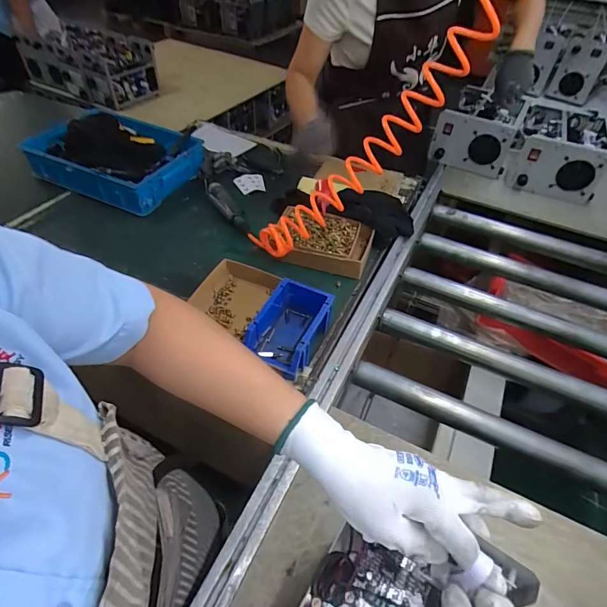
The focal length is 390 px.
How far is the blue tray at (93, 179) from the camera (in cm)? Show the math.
Endpoints: (27, 138), (182, 186)
Real size: about 43.7 cm
Apparent size = sqrt((182 - 27)^2 + (186 - 138)^2) = 162 px
Depth = focal length * real size / apparent size = 390 * 43.7 / 162 = 105.2 cm
